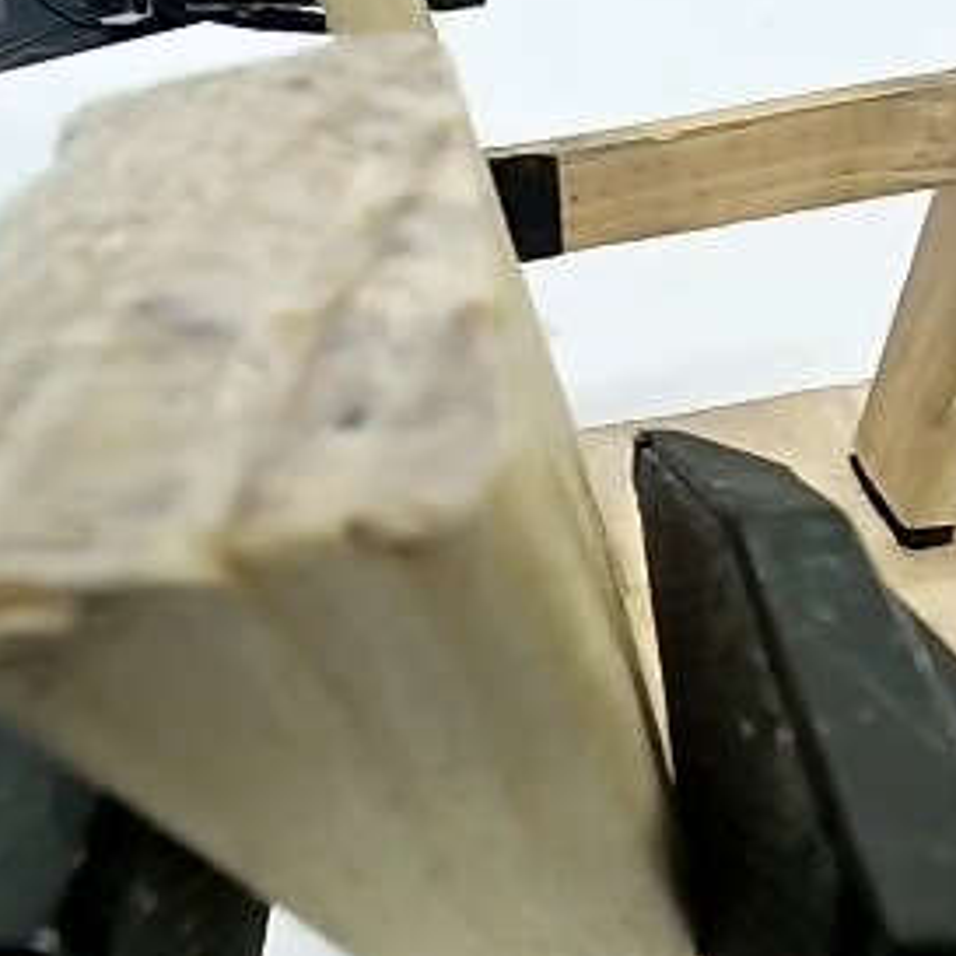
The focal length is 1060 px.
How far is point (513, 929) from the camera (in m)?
0.07
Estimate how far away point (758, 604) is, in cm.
6.6
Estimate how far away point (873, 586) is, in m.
0.07
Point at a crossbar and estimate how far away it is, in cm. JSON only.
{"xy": [779, 155], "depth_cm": 20.0}
